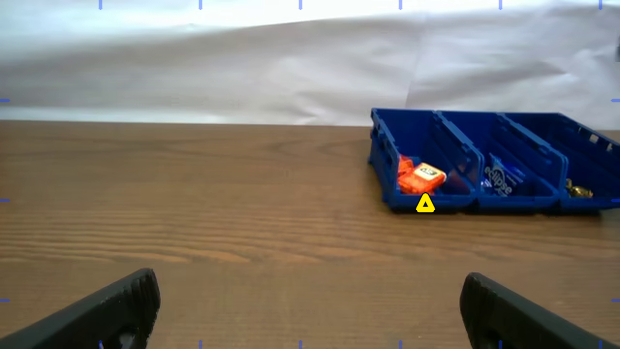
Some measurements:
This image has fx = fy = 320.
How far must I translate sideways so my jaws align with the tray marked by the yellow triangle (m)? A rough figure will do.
right by 0.13
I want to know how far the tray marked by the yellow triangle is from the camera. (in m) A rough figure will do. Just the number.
0.38
